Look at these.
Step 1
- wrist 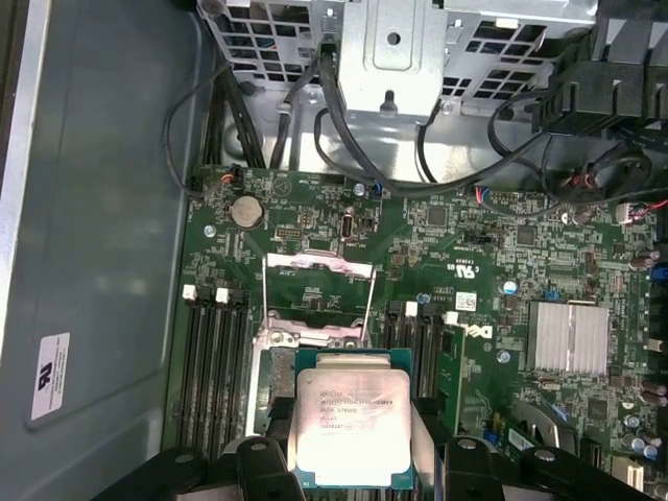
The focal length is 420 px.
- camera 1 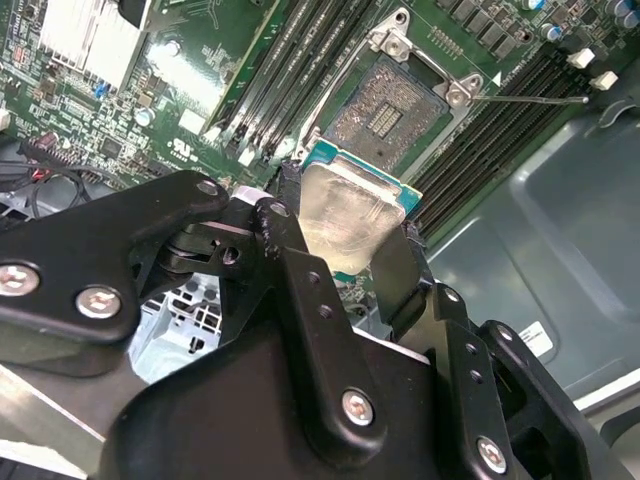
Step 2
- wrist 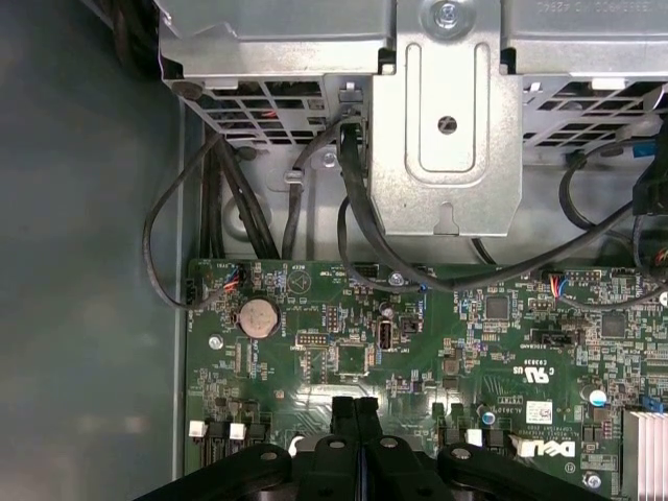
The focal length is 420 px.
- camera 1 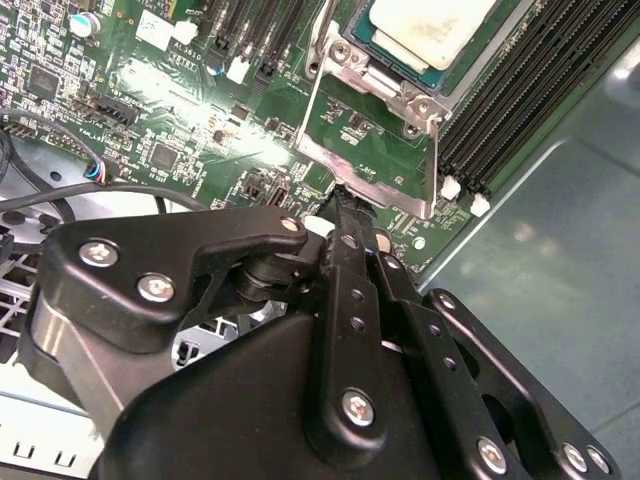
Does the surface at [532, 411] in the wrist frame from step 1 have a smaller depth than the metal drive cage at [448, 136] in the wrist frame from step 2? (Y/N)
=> N
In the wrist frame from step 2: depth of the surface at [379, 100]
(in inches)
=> approximately 5.3 in
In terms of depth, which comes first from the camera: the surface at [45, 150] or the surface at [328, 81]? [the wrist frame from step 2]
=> the surface at [45, 150]
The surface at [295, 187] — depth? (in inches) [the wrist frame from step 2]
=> approximately 9.1 in
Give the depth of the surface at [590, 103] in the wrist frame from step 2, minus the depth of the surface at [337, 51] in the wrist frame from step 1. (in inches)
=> -1.7 in
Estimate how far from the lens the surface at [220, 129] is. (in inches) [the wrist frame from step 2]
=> approximately 7.8 in
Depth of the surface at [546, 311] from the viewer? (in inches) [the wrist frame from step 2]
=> approximately 8.2 in
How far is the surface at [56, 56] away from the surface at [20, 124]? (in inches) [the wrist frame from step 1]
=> approximately 1.1 in
